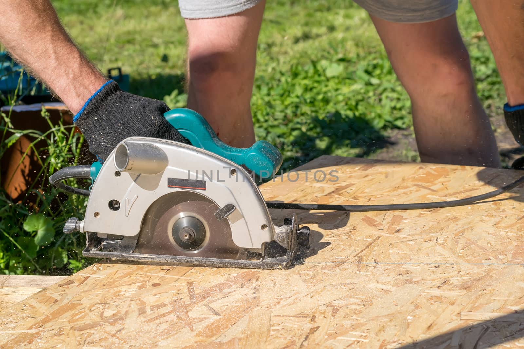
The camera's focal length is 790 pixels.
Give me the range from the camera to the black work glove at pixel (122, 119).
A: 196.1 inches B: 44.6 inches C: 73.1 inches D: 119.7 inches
B
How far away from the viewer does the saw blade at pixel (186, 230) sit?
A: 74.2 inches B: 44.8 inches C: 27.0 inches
B
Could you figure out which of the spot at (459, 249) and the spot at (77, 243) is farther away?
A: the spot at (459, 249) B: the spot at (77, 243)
B
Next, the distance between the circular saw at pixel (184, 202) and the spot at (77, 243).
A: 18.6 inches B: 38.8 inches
A
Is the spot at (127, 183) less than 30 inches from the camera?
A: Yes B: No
B
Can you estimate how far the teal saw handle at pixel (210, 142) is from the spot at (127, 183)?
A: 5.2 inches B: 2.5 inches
A
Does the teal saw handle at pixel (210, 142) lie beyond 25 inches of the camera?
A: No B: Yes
B
